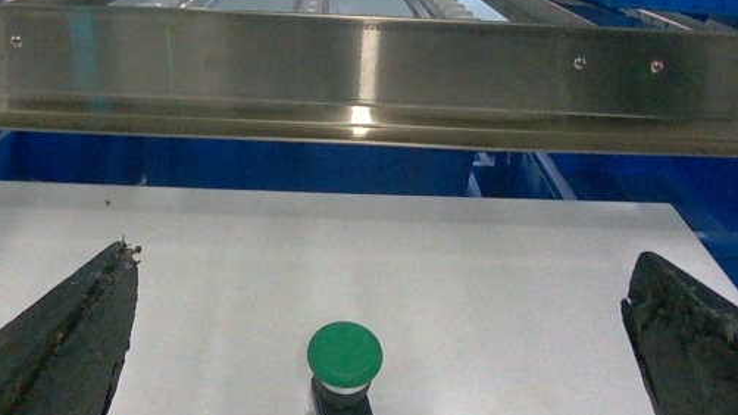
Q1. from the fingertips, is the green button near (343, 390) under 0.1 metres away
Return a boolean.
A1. false

